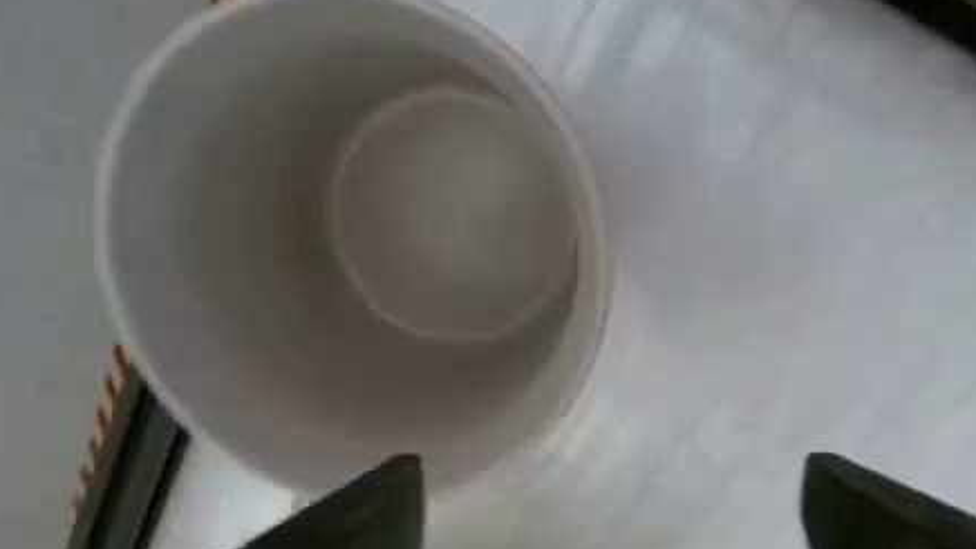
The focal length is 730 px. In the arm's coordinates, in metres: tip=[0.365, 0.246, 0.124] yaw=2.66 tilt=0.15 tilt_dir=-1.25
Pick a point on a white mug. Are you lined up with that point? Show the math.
White mug: at (352, 254)
Going straight down, the gripper lands at: (641, 326)
Offset right in the picture ≈ -0.091 m
Offset up in the picture ≈ 0.023 m
Picture right, in the arm's axes = (cos(yaw), sin(yaw)) = (cos(2.66), sin(2.66)) = (-0.886, 0.463)
Picture up, in the arm's axes = (-sin(yaw), cos(yaw)) = (-0.463, -0.886)
Move = offset right × picture right + offset up × picture up = -0.091 × (-0.886, 0.463) + 0.023 × (-0.463, -0.886) = (0.070, -0.063) m
New position = tip + move = (0.365, 0.246) + (0.070, -0.063) = (0.435, 0.183) m
Distance to move = √(0.070² + (-0.063)²) = 0.094 m
Lined up (within 0.02 m)? 0.094 ≥ 0.02, so no
